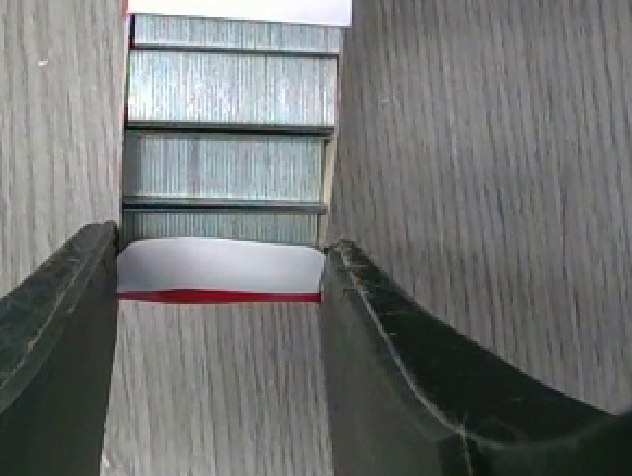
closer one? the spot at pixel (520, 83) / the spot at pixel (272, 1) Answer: spot at pixel (272, 1)
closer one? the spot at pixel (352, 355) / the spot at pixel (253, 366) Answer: spot at pixel (352, 355)
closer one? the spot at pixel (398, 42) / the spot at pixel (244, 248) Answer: spot at pixel (244, 248)
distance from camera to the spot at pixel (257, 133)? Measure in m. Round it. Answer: 0.14
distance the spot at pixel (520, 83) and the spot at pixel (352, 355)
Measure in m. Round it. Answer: 0.11
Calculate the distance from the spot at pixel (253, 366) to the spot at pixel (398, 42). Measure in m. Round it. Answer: 0.08
